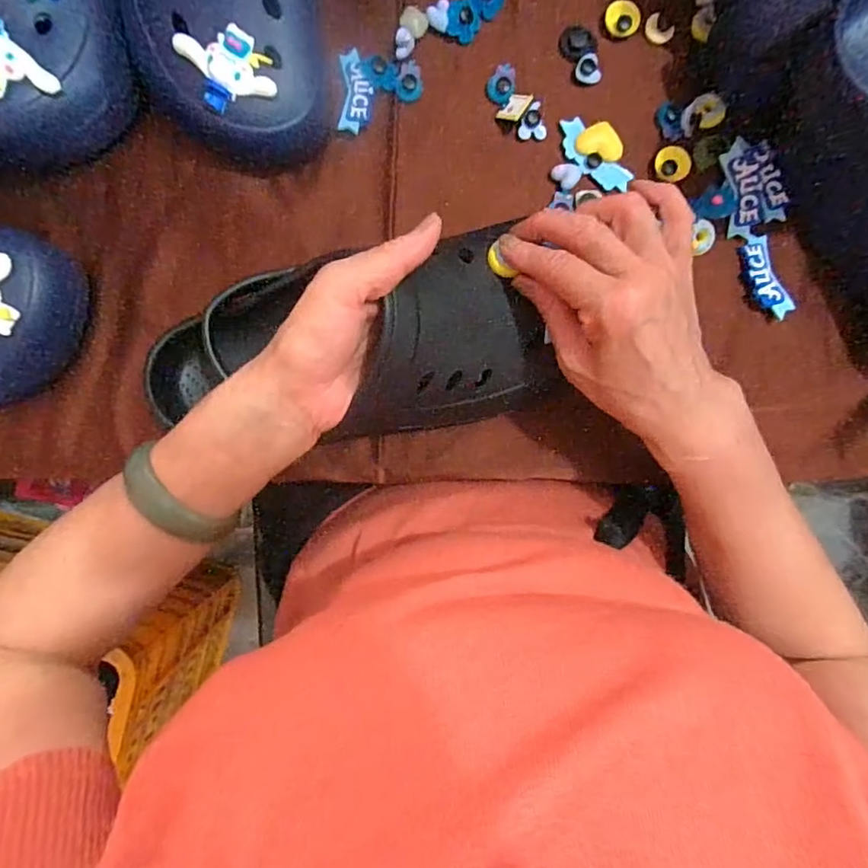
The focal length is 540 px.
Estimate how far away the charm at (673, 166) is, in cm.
37.7
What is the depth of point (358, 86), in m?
0.366
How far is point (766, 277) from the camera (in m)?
0.370
